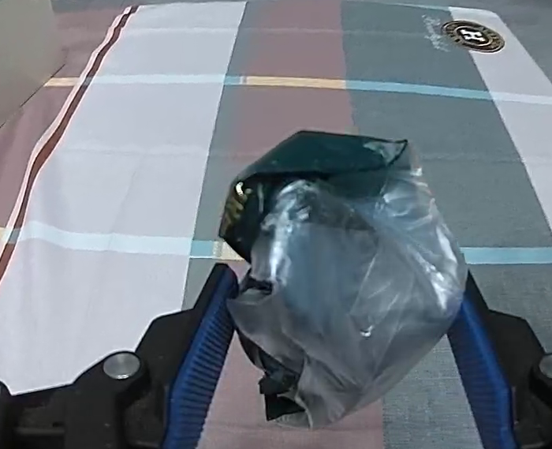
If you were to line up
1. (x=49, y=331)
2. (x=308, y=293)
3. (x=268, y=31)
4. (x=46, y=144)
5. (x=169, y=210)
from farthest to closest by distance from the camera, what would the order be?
(x=268, y=31) → (x=46, y=144) → (x=169, y=210) → (x=49, y=331) → (x=308, y=293)

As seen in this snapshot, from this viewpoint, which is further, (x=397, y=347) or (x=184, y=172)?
(x=184, y=172)

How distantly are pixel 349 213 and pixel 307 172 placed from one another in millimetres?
12

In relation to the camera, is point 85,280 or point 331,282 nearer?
point 331,282

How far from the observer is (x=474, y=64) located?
500 mm

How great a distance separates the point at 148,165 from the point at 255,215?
320 millimetres

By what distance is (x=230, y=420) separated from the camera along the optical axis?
0.866ft

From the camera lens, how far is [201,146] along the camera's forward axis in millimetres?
410

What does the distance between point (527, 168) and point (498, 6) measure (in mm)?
1523

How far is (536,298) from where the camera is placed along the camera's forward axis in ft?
1.01

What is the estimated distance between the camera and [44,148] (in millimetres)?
406

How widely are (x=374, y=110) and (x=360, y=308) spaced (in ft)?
1.27

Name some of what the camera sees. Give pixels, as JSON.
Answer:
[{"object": "crumpled clear plastic bag", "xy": [358, 286]}]

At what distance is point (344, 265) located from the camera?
3.51 inches

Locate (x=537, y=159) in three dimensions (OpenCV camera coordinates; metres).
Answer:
(0.240, -0.055, 0.398)

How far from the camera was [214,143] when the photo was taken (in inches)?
16.28

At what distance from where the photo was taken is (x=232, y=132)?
0.42m

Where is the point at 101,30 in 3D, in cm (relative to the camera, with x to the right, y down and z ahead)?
(-22.6, -23.3, 54.5)
